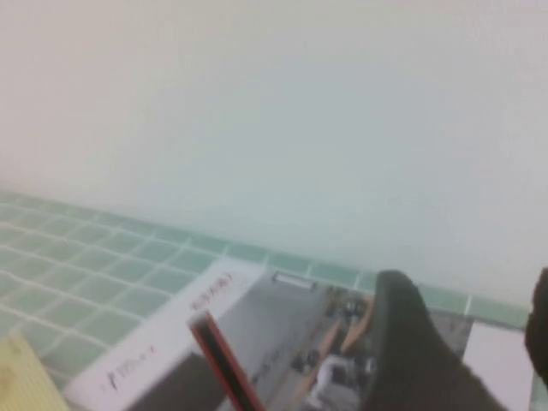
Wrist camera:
Could you estimate how far the brochure at <258, 325> is from the camera, in millimetres? Reply in plain English.
Answer:
The camera is 429 mm from the brochure at <258, 325>.
Could you estimate how far the pale wall at <274, 120> is from the camera, in millimetres? Reply in plain English.
Answer:
The camera is 459 mm from the pale wall at <274, 120>.
Could you estimate how far the spot at <80, 239> is from the camera, in millimetres? Reply in plain English.
Answer:
The camera is 585 mm from the spot at <80, 239>.
